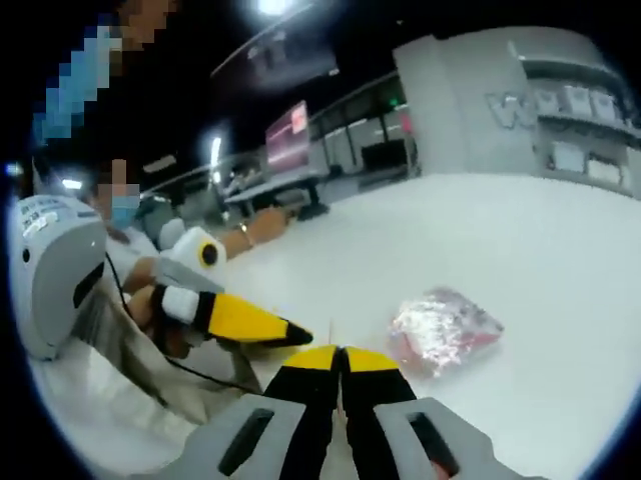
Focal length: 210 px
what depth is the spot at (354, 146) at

377 centimetres

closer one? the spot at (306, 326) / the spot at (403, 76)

the spot at (306, 326)

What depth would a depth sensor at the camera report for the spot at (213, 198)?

381 centimetres

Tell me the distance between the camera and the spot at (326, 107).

383 centimetres

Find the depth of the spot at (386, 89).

278 centimetres

